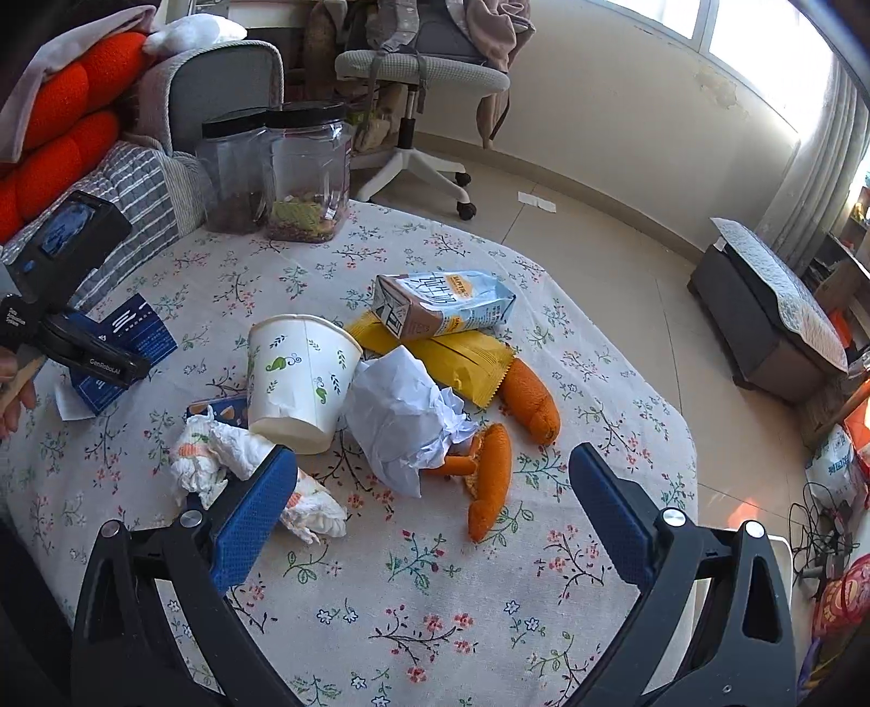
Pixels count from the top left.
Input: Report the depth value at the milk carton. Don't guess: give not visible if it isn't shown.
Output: 0.258 metres.
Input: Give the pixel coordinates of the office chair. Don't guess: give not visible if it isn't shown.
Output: (413, 82)
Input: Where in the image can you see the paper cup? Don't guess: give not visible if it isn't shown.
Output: (299, 381)
